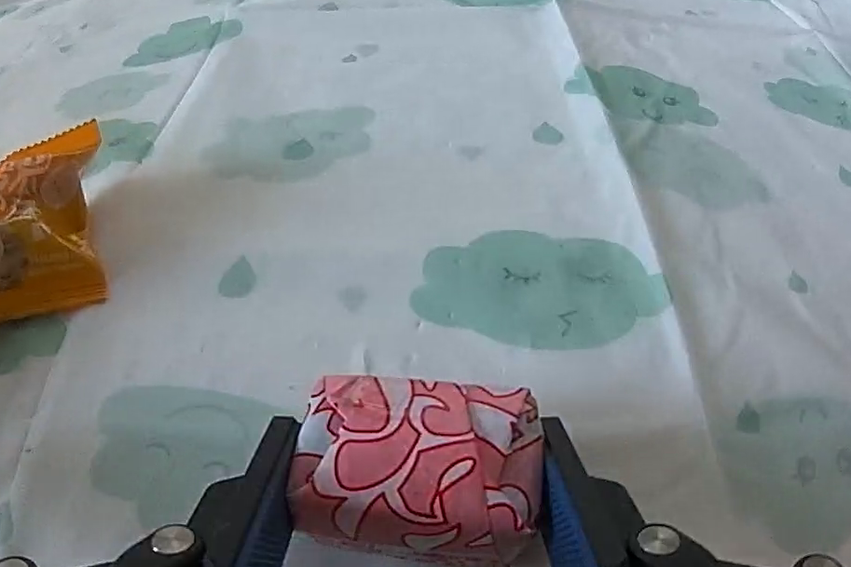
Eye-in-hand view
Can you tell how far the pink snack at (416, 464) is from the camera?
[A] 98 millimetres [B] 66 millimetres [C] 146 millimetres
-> A
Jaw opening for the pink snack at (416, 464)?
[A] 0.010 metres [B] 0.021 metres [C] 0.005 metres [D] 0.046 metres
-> D
